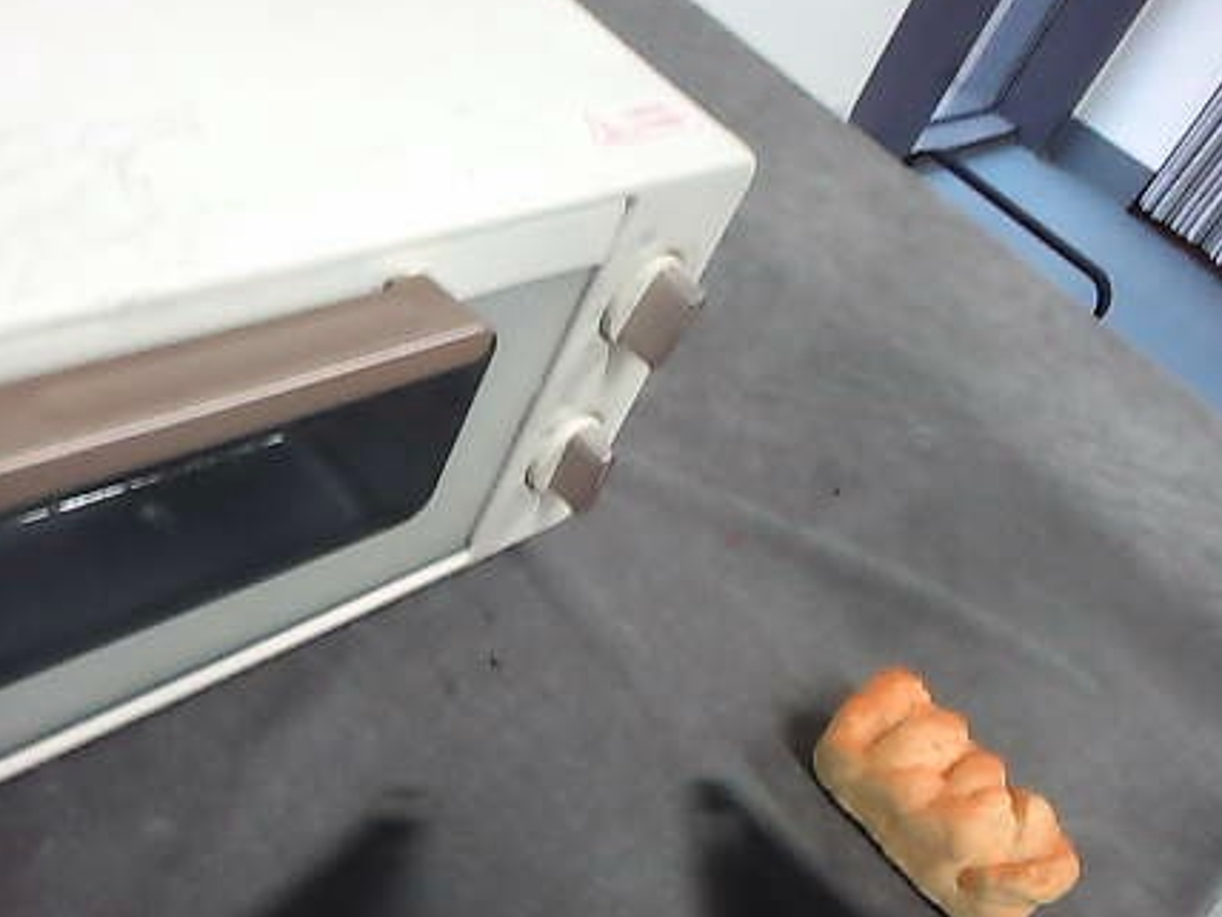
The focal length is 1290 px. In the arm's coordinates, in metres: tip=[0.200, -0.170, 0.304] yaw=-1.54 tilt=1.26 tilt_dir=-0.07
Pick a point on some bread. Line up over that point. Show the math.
Bread: pixel (946, 801)
Going straight down, the gripper lands: below the image
Gap right in the image ~ 0.226 m
Gap up in the image ~ 0.234 m
Image right, in the arm's axes = (cos(yaw), sin(yaw)) = (cos(-1.54), sin(-1.54)) = (0.031, -1.000)
Image up, in the arm's axes = (-sin(yaw), cos(yaw)) = (1.000, 0.031)
Move = gap right * image right + gap up * image up = 0.226 * (0.031, -1.000) + 0.234 * (1.000, 0.031) = (0.241, -0.219) m
New position = tip + move = (0.200, -0.170) + (0.241, -0.219) = (0.441, -0.389) m
Distance to move = sqrt(0.241**2 + (-0.219)**2) = 0.326 m
Already lined up (within 0.02 m)? 0.326 >= 0.02, so no
